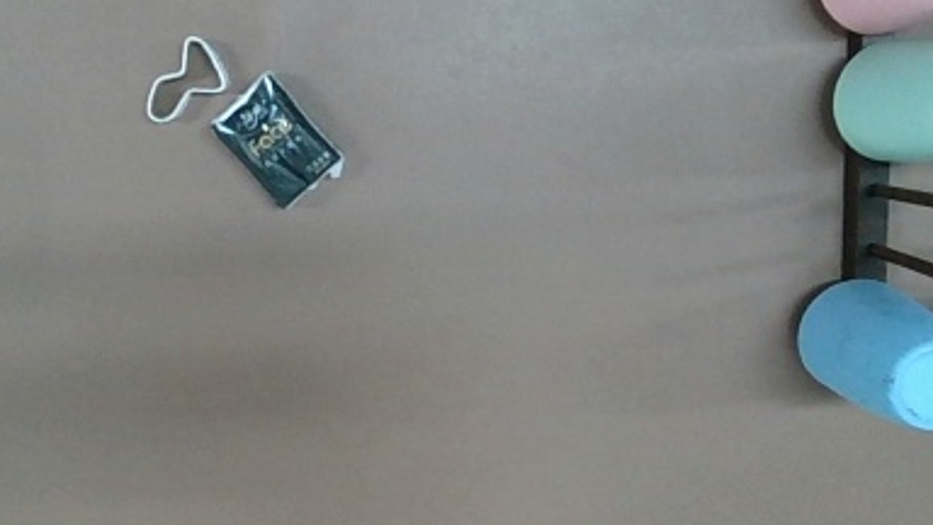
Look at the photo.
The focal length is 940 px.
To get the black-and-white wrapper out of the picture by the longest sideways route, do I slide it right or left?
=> Right
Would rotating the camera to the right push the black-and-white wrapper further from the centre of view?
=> Yes
